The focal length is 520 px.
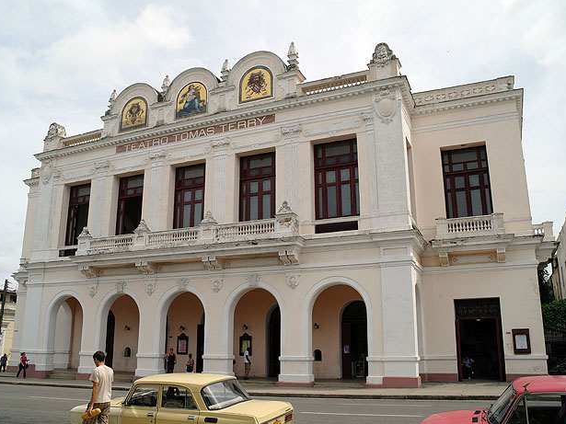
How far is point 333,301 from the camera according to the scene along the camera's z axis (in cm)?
2218

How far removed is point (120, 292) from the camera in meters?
23.7

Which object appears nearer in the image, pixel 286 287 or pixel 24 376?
pixel 286 287

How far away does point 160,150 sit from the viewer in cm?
2501

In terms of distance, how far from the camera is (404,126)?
69.2ft

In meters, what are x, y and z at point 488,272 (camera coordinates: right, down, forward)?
(8.02, 2.37, 20.51)

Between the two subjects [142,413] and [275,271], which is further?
[275,271]

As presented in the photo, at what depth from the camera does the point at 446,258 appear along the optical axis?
67.7 feet

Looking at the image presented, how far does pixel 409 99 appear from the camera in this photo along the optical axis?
22.1 meters

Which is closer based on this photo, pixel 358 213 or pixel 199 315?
pixel 358 213

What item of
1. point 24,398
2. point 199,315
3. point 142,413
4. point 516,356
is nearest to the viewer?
point 142,413

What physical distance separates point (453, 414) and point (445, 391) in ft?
34.1

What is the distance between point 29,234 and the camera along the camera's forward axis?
32168 millimetres

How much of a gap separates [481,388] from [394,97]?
36.7ft

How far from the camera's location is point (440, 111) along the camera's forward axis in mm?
22668

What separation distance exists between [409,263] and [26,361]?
1898 centimetres

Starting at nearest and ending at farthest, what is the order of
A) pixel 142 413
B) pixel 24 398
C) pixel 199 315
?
1. pixel 142 413
2. pixel 24 398
3. pixel 199 315

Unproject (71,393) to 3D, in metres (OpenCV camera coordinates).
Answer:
(-7.75, 6.64, 18.76)

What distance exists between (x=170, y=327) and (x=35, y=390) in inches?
277

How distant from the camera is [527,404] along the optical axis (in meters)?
6.02

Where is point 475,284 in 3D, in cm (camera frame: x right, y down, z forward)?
(754, 285, 2056)

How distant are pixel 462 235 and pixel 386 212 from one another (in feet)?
10.9

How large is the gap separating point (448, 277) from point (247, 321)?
9.02 m
